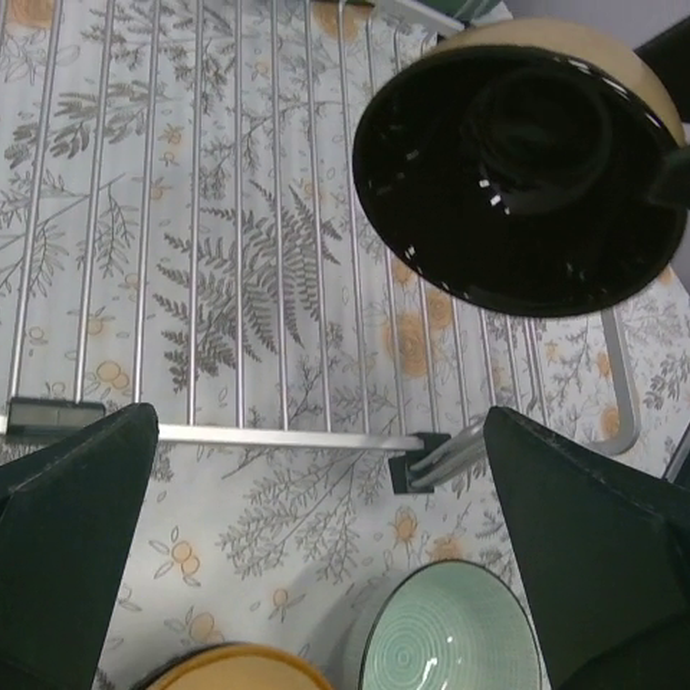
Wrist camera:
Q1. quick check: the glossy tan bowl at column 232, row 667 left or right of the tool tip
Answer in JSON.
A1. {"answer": "left"}

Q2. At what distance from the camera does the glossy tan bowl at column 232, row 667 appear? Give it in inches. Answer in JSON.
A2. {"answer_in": 7.9}

